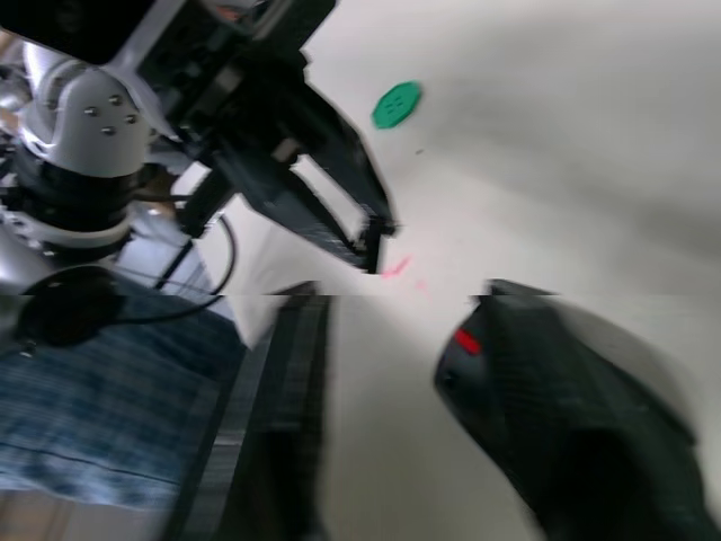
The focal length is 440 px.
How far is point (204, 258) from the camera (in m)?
0.481
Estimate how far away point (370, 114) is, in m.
0.391
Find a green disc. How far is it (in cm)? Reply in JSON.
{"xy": [397, 106], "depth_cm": 35.8}
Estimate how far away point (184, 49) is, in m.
0.142
